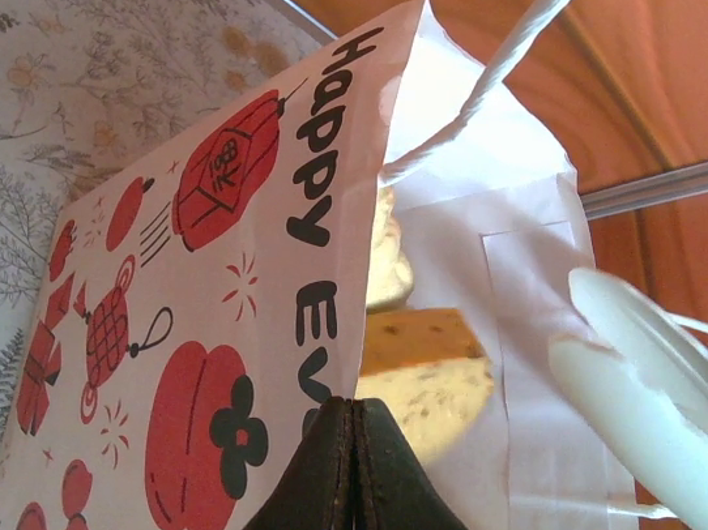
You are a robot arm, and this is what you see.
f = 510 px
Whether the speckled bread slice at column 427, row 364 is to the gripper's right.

yep

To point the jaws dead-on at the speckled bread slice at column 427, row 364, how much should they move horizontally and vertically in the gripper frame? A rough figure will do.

0.03m to the right / 0.04m down

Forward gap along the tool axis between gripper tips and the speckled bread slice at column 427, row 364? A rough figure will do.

0.06m

